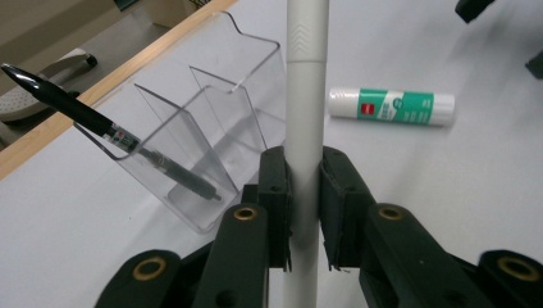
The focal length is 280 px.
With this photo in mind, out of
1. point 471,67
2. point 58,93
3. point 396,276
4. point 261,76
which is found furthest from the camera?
point 471,67

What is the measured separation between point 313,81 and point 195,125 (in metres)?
0.093

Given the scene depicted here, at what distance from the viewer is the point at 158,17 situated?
1.928 meters

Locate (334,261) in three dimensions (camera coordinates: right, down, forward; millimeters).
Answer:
(18, 31, 79)

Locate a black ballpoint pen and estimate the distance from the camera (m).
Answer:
[96, 118], 0.161 m

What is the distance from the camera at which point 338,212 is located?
0.075 m

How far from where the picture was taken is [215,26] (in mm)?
211

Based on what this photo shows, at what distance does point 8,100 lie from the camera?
147.4 cm

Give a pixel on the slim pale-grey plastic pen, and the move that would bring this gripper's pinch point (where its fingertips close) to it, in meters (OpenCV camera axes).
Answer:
[306,96], offset (0.001, -0.024, -0.032)

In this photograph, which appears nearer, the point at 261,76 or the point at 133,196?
the point at 261,76

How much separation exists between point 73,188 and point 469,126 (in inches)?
14.31

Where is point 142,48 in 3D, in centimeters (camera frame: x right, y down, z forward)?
(-84.0, -68.9, 179.8)

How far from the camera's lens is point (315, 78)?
81mm

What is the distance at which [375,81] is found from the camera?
0.275m

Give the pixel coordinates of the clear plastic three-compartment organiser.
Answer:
(211,121)

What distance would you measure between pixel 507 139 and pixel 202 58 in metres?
0.241

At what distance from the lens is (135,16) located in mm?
2144

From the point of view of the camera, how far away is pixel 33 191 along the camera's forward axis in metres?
0.282

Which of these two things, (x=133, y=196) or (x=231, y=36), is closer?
(x=231, y=36)

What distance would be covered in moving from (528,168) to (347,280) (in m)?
0.149
